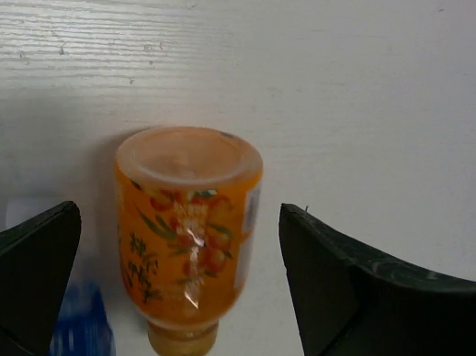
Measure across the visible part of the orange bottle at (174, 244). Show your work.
Physical size ≈ 5.7 cm
Edges: (119, 244), (250, 244)
Apparent size = 250 − 119 = 131 px
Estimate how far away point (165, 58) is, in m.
0.191
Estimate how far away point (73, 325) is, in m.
0.140
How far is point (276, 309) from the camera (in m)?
0.259
